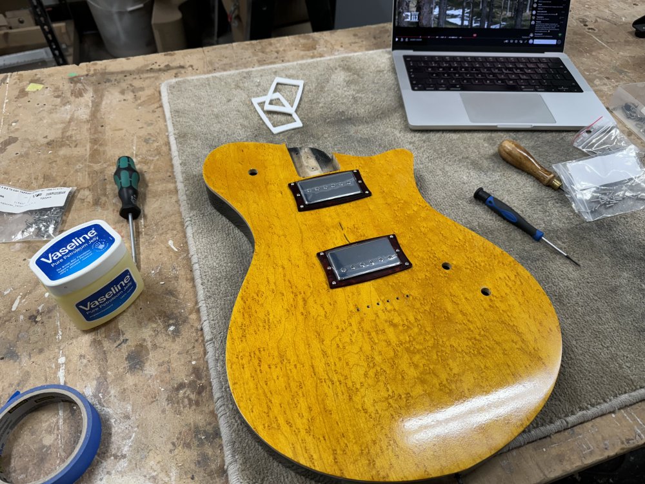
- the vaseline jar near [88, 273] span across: 96 mm
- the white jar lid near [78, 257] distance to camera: 550 mm
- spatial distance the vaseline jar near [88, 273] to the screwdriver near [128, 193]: 169 mm
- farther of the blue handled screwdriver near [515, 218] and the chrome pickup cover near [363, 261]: the blue handled screwdriver
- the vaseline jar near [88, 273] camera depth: 536 mm
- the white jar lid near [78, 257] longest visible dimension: 87 mm
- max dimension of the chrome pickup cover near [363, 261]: 81 mm
